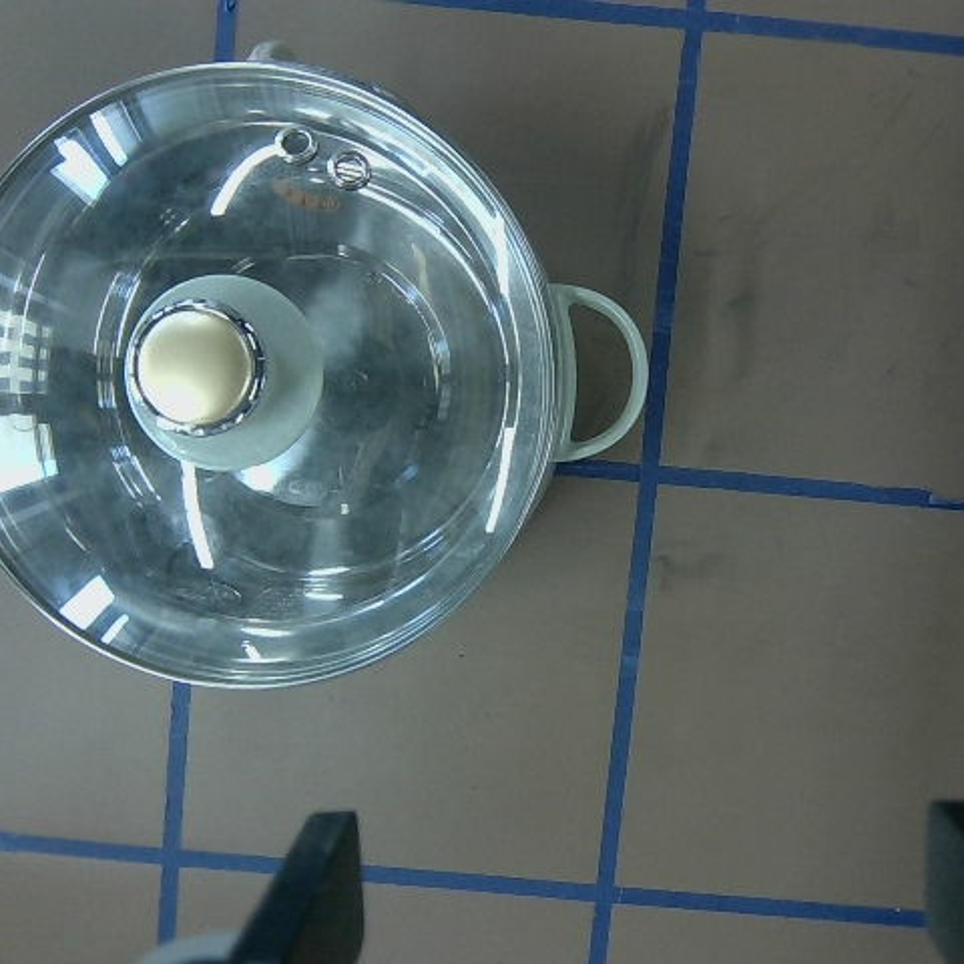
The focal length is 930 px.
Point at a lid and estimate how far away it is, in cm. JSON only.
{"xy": [384, 402], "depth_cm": 40.9}
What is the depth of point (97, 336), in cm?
39.8
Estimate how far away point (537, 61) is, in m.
0.483
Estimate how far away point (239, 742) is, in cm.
51.3
